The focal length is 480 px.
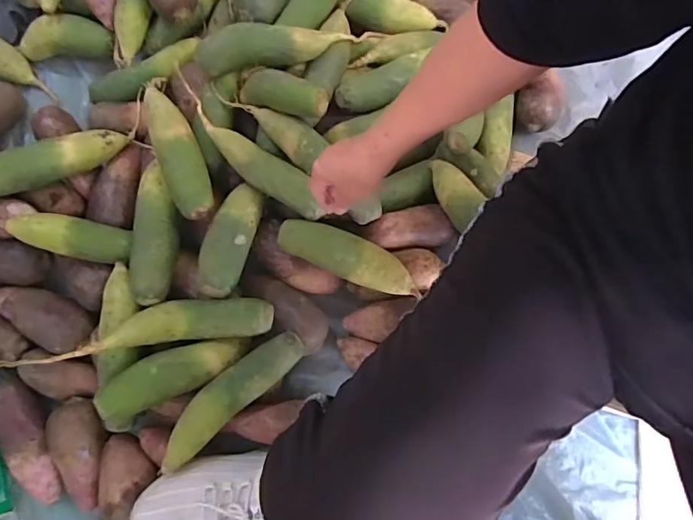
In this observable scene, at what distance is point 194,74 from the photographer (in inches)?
29.82

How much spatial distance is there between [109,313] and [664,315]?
59.4 centimetres

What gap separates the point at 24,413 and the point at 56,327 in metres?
0.124

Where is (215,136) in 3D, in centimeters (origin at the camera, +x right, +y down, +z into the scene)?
(-18.3, -17.2, 66.2)

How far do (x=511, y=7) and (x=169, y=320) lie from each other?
0.489 metres

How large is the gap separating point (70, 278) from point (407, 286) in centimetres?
46.9

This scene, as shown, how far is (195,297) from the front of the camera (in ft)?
2.117

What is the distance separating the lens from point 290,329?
0.659m

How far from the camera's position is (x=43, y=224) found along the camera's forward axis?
0.628 m

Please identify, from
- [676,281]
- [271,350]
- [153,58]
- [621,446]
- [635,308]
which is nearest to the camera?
[676,281]

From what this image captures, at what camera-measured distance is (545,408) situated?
32.4 cm

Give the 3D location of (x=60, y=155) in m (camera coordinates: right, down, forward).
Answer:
(-0.407, -0.148, 0.662)

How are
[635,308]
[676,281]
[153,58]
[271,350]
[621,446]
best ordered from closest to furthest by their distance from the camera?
1. [676,281]
2. [635,308]
3. [271,350]
4. [621,446]
5. [153,58]

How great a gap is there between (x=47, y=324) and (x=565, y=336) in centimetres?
63.9

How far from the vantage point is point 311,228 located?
2.092 feet

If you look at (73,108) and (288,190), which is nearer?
(288,190)

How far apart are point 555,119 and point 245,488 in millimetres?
685

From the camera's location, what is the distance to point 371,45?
0.760m

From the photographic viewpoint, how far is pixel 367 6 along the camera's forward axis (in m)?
0.742

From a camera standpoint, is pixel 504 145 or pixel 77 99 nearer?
pixel 504 145

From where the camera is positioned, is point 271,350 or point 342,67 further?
point 342,67

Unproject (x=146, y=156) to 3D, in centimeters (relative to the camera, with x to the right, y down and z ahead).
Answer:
(-31.2, -16.2, 73.4)

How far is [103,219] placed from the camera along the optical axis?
0.673 meters
